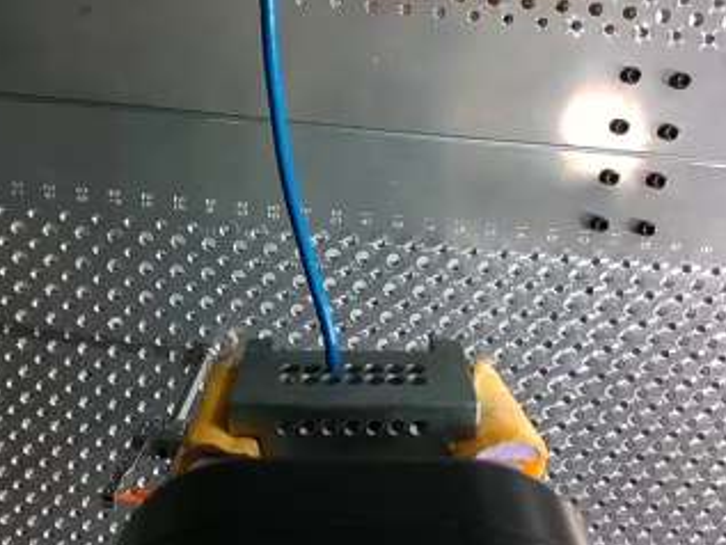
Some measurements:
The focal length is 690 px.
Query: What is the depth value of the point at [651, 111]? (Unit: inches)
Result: 16.9in.
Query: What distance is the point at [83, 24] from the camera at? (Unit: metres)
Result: 0.402m.
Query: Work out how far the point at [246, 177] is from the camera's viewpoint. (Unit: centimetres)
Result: 43.1cm.
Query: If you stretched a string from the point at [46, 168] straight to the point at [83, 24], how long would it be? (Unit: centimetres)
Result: 8.9cm.
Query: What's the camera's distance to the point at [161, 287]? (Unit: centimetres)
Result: 45.0cm.
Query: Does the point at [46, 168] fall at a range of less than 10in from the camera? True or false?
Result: False.
